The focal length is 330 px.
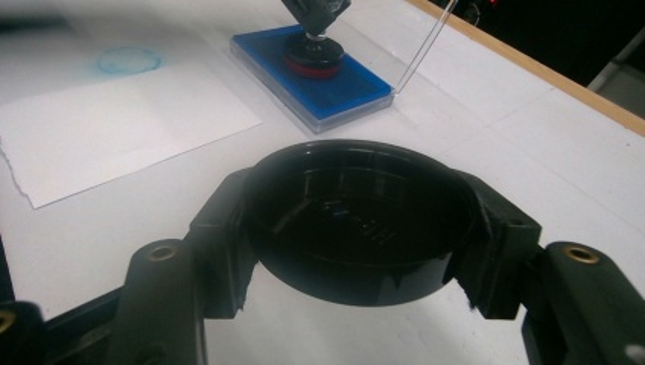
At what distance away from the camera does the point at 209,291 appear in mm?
74

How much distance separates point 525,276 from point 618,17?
1.719 meters

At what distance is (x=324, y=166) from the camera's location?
0.138 meters

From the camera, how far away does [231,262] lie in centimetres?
7.5

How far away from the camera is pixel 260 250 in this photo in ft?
0.274

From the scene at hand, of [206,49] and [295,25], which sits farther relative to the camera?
[295,25]

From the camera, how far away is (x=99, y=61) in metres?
0.274

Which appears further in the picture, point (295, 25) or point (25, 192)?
point (295, 25)

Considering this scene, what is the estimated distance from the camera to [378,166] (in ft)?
0.452

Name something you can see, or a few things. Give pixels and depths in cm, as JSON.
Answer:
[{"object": "black cap", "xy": [358, 221], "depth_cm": 11.6}]

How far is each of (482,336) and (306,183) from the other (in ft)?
0.415

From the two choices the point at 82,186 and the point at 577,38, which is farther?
the point at 577,38

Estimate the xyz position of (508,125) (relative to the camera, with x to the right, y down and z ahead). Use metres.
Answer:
(0.177, -0.054, 0.311)

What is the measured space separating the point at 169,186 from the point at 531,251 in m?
0.191

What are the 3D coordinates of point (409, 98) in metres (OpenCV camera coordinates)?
(0.083, -0.080, 0.313)

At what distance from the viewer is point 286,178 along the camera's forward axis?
129mm

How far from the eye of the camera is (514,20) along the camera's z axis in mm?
1575

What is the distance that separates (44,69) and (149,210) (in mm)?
171
